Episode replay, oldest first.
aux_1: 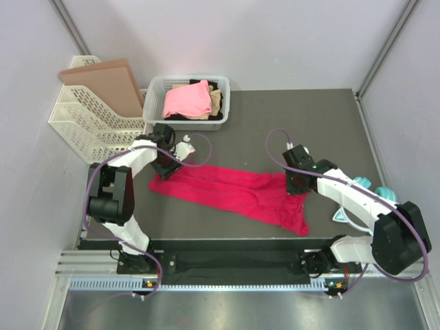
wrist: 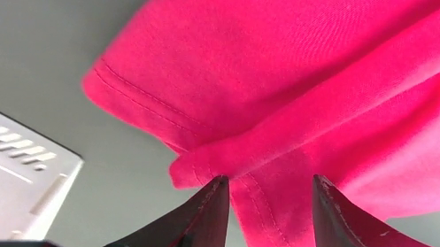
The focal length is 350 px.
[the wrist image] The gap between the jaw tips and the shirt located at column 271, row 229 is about 3 centimetres.
